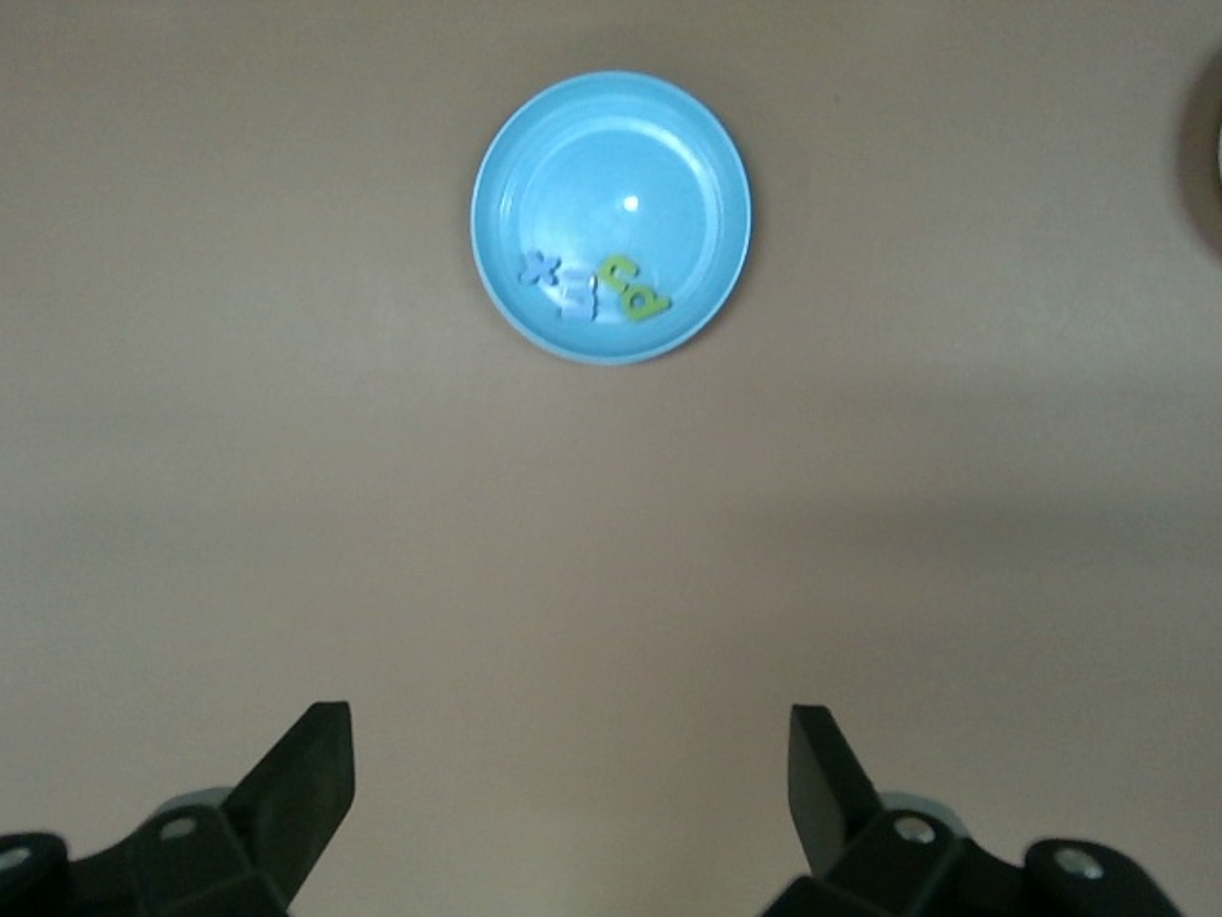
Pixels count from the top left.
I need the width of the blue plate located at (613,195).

Approximately 19.7 cm

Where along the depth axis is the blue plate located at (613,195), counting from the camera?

Approximately 53.9 cm

